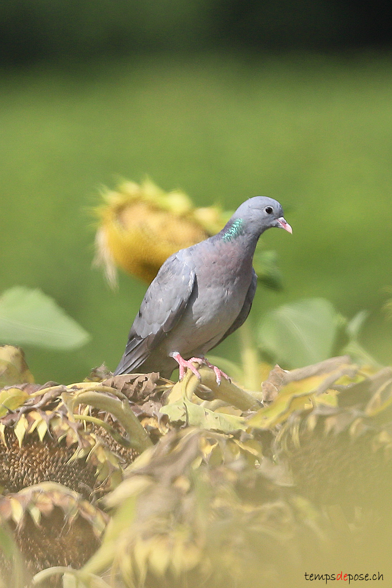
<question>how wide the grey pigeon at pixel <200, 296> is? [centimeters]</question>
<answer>It's about 11.6 cm across.</answer>
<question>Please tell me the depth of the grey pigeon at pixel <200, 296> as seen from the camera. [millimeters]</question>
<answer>The depth is 1335 mm.</answer>
